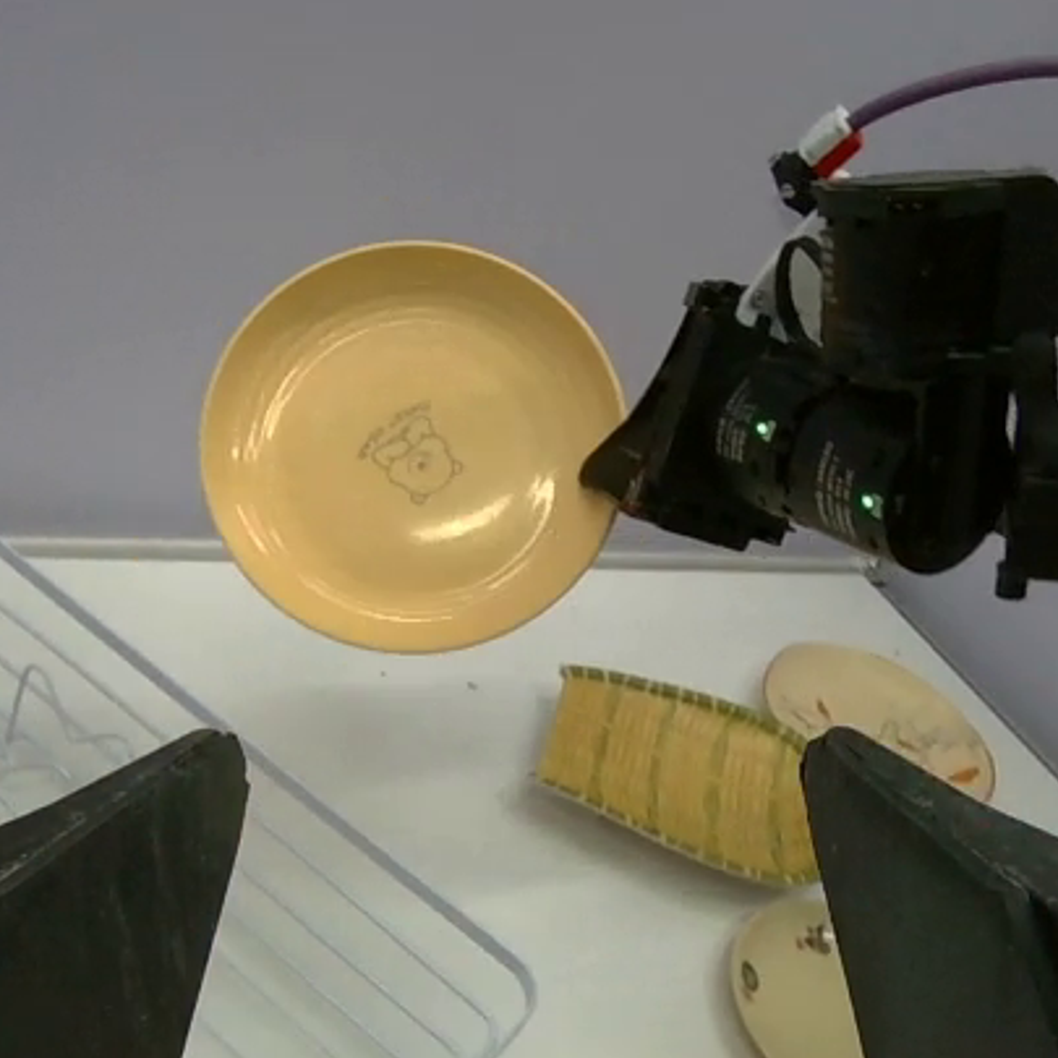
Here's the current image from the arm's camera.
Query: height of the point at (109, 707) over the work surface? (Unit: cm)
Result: 0.0cm.
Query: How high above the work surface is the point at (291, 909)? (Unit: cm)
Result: 0.0cm.
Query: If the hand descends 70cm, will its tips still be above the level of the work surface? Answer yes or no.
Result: No.
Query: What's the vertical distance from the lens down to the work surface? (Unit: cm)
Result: 46.2cm.
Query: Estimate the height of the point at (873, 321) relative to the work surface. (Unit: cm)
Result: 39.2cm.
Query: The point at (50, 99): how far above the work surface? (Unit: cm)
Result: 29.0cm.
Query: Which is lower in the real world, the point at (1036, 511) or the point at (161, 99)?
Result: The point at (161, 99).
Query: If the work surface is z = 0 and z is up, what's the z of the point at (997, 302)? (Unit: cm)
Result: 41.0cm.
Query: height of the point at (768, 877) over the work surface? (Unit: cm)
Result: 2.0cm.
